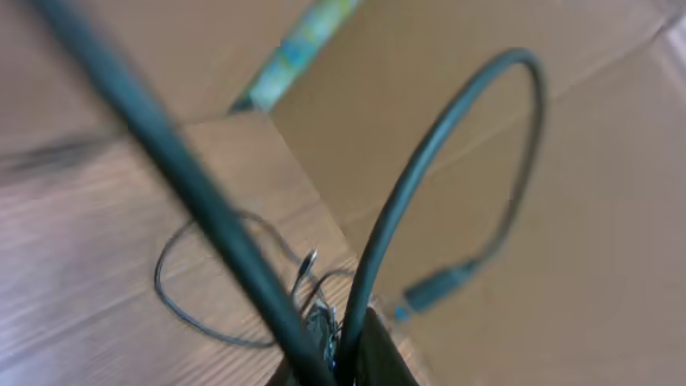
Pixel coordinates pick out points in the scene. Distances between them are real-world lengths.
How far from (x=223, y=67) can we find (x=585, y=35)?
361mm

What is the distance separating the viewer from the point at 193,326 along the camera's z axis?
399 mm

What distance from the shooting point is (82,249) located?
37.1 cm

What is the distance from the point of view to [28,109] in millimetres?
325

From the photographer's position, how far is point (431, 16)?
15.66 inches

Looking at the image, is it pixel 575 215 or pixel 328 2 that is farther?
pixel 328 2

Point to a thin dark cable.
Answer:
(201, 326)

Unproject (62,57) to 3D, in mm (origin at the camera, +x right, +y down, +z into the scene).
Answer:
(-216, -104, 299)

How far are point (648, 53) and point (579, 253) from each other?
0.197m

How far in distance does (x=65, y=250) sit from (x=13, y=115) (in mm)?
124

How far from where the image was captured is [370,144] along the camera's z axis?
0.502 meters

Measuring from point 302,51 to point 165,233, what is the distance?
28.0 cm

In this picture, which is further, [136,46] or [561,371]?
[561,371]

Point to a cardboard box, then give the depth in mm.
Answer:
(595, 233), 374 mm

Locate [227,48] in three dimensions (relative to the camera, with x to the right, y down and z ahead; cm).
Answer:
(-12.2, -15.3, 40.7)

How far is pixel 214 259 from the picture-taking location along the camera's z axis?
442 mm

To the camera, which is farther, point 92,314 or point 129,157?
point 129,157

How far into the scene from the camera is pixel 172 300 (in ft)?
1.306

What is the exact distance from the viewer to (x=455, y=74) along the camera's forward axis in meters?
0.404
